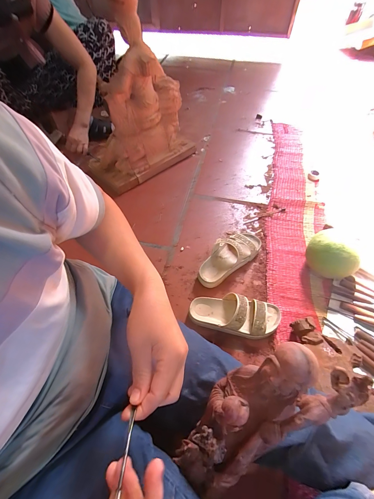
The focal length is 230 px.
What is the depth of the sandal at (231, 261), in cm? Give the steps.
Edge pixels: (198, 280), (257, 236)
Actual size: about 22.1 cm
Apparent size = sqrt((257 - 198)^2 + (280 - 236)^2) = 74 px
Distance from the camera = focal length * actual size / apparent size = 230 * 22.1 / 74 = 68.7 cm
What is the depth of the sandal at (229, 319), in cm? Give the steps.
Edge pixels: (191, 302), (278, 325)
Actual size: about 22.9 cm
Apparent size = sqrt((278 - 191)^2 + (325 - 302)^2) = 90 px
Distance from the camera = focal length * actual size / apparent size = 230 * 22.9 / 90 = 58.5 cm
